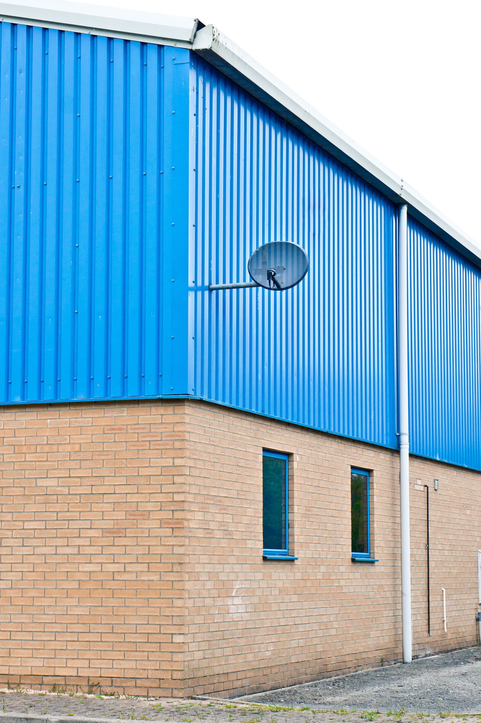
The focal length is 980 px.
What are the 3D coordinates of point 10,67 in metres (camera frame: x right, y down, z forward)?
(-2.95, -3.77, 12.51)

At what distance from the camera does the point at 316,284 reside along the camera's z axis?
14688 mm

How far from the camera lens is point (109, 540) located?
11078 millimetres

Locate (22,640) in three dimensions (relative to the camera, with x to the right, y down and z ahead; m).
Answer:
(-2.49, 3.19, 11.15)

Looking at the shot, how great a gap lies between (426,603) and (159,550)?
8.28 m

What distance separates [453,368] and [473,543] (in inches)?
147

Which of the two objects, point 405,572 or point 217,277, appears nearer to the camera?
point 217,277

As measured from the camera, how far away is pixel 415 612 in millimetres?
17156

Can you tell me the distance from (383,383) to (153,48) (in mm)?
7277

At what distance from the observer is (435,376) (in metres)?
18.8

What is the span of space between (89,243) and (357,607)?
7148 mm

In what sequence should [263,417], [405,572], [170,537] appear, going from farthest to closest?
[405,572] > [263,417] > [170,537]

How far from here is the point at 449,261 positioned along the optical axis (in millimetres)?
20156

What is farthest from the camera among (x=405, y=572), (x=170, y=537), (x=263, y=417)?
(x=405, y=572)

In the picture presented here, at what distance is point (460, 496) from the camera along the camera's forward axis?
19938 mm

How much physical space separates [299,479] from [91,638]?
4.00m

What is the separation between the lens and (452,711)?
418 inches

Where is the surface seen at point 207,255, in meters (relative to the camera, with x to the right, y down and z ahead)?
(-0.40, -1.29, 11.89)

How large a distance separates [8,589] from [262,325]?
15.2 feet

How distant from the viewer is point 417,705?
1122 centimetres

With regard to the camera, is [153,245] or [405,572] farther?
[405,572]

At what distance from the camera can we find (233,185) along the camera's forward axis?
41.5ft
